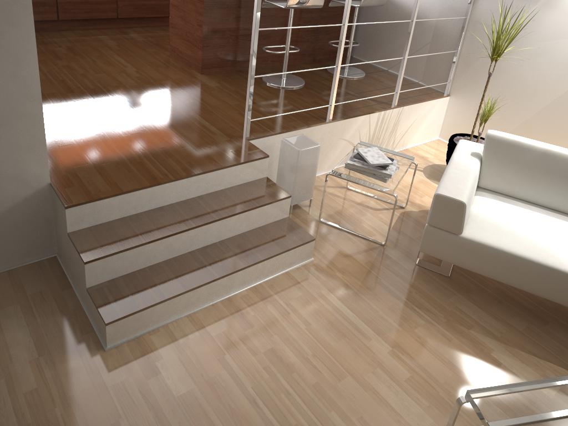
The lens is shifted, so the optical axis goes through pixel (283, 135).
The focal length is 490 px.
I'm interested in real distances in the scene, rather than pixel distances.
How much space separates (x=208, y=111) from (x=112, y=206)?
1.26 m

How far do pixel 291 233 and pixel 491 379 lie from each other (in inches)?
47.6

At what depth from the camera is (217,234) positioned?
2.64 m

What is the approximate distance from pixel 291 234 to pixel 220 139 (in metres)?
0.79

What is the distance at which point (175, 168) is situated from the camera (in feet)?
8.97

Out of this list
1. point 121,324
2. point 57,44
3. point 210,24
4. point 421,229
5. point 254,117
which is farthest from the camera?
point 57,44

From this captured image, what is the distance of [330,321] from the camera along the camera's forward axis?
2425mm

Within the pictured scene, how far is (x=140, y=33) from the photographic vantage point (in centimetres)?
535

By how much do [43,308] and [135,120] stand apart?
1332 mm

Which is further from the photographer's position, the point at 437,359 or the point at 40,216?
the point at 40,216

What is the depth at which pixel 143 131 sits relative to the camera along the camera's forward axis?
3126 millimetres

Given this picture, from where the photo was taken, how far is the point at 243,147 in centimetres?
307

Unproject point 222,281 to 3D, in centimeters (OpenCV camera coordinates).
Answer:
(-31, 73, 244)

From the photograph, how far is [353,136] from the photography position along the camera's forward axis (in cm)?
388

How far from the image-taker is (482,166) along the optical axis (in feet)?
9.92

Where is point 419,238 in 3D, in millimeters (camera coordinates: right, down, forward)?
(884, 674, 3164)

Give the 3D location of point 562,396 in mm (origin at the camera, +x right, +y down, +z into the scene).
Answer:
(1079, 1010, 1880)

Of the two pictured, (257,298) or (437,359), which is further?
(257,298)

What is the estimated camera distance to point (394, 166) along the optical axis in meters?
3.07

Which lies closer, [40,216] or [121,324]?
[121,324]

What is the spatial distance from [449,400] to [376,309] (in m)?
0.55

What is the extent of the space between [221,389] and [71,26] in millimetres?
4270

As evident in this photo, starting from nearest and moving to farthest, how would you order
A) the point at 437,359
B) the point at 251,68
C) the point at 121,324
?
the point at 121,324 < the point at 437,359 < the point at 251,68
